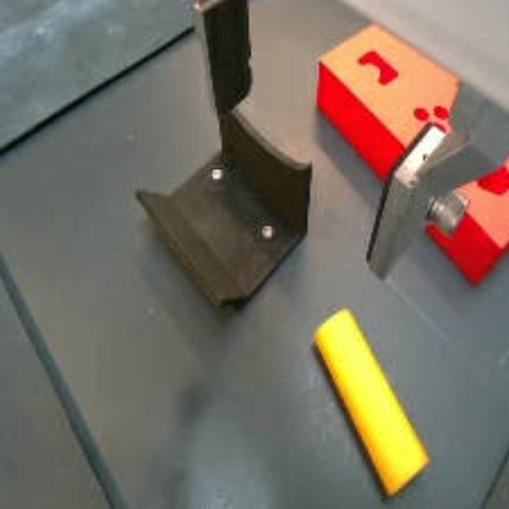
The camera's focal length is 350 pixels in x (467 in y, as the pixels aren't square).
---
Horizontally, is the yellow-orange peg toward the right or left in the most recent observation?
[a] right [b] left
[a] right
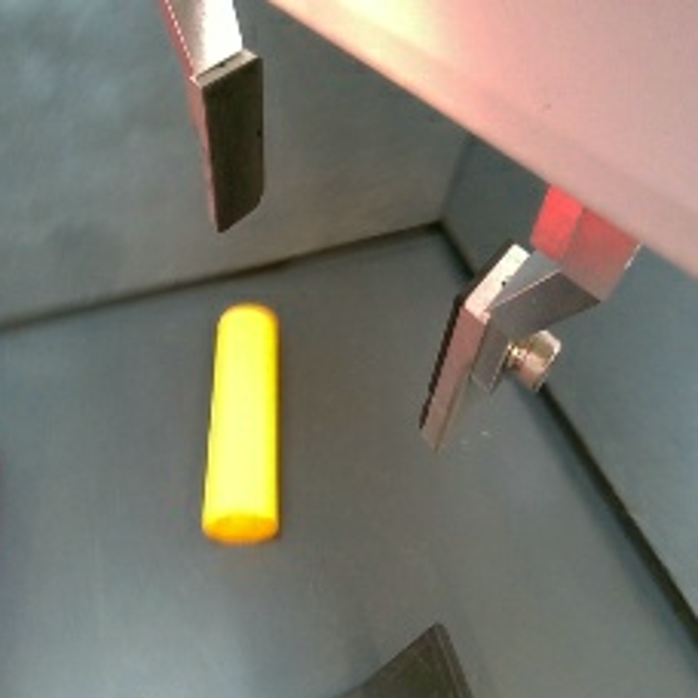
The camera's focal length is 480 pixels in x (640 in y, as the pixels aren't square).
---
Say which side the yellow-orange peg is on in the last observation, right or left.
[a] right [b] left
[b] left
